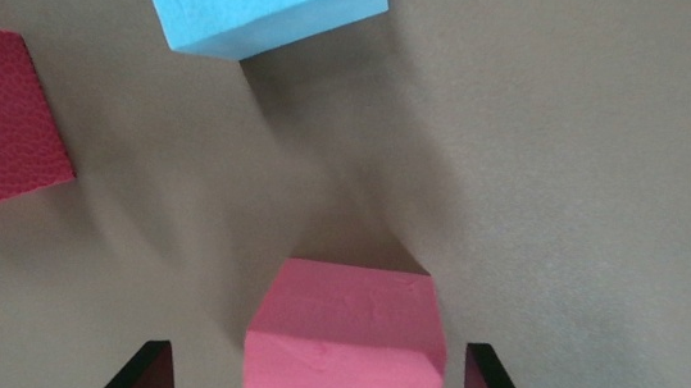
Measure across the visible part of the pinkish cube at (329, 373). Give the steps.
Actual size ≈ 5.8 cm
Endpoints: (243, 370), (443, 379)
Apparent size = √((443 − 243)² + (379 − 370)²) = 200 px
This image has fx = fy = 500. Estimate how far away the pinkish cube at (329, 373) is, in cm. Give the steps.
Depth = focal length × actual size ÷ apparent size = 500 × 5.8 ÷ 200 = 14.5 cm
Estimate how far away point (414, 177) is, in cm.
19.2
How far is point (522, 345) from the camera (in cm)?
20.3
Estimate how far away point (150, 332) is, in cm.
21.4
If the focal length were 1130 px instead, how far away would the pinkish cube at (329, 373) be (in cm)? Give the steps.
Depth = focal length × actual size ÷ apparent size = 1130 × 5.8 ÷ 200 = 32.8 cm
